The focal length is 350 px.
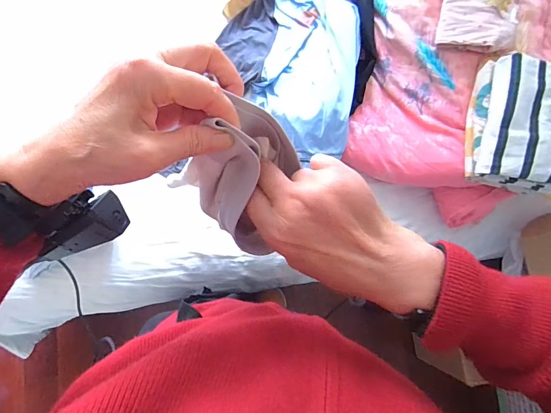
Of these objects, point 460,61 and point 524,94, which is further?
point 460,61

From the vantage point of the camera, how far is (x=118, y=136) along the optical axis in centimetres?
18.2

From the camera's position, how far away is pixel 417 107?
2.595ft

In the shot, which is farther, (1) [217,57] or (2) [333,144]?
(2) [333,144]

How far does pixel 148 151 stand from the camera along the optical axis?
7.32 inches

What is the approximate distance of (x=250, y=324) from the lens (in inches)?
10.56

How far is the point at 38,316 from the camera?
0.83 metres

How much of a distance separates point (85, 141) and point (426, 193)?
787 mm

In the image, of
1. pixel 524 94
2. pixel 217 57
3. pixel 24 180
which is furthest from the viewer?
pixel 524 94

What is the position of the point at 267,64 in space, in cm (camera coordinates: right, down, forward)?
(-2.2, -33.8, 82.2)

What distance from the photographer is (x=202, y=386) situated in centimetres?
21.2

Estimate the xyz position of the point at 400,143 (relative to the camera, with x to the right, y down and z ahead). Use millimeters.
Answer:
(268, -137, 777)

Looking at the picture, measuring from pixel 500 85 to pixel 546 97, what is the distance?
7.9 centimetres

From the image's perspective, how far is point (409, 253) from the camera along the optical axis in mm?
235

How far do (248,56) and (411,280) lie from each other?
0.75 m

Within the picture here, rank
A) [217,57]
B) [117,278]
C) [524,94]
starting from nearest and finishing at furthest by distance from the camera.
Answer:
1. [217,57]
2. [524,94]
3. [117,278]

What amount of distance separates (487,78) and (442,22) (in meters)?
0.15

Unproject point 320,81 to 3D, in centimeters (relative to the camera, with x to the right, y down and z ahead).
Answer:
(9.7, -27.4, 77.1)

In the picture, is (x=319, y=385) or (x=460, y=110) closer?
(x=319, y=385)

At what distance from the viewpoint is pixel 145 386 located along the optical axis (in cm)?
19.5

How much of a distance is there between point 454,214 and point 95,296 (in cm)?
84.2

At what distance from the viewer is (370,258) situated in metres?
0.24

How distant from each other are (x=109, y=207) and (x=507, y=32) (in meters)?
0.83
